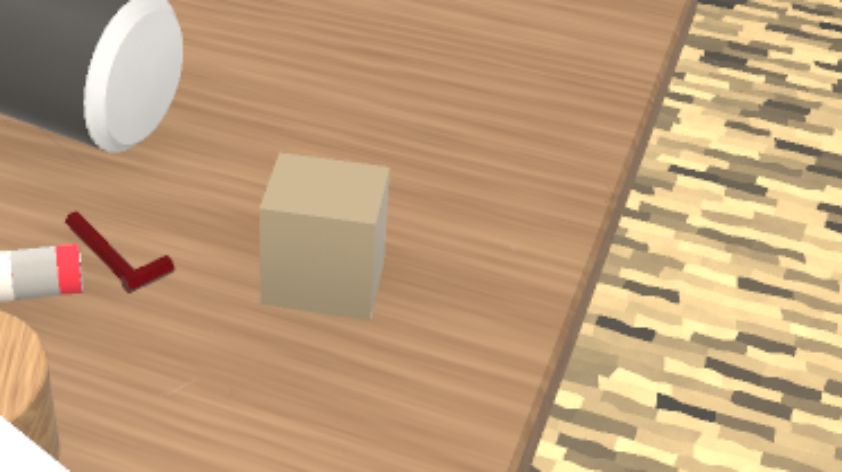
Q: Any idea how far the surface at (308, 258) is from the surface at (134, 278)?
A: 2.1 inches
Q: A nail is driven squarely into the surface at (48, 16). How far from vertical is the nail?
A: 31°
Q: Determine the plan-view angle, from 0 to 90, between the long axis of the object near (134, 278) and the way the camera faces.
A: 45°
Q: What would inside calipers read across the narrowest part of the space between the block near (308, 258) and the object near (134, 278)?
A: 1.1 inches
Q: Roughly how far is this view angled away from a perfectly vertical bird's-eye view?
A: 50°
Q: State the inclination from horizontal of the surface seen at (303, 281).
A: 90°
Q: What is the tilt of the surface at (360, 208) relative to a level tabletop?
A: 1°
